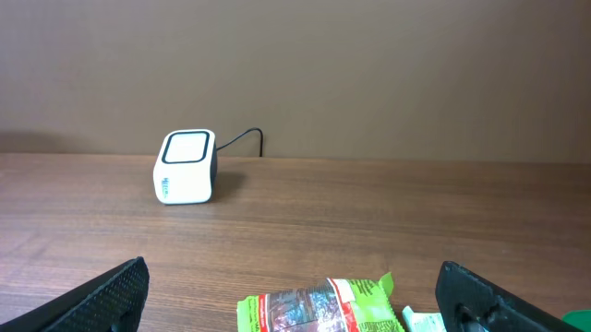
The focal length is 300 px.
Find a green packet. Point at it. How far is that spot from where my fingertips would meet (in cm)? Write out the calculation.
Where the fingertips would meet: pixel (292, 275), depth ≈ 9.5 cm
Green packet: pixel (343, 305), depth ≈ 24.0 cm
Forward = object depth - fingertip depth = 24.0 - 9.5 = 14.5 cm
Right of the fingertips ≈ 4.1 cm
Down from the fingertips ≈ 7.8 cm
Total distance = √(forward² + right² + down²) = √(14.5² + 4.1² + 7.8²) = 17.0 cm
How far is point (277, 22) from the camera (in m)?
0.525
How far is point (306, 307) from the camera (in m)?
0.243
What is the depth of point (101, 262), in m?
0.367
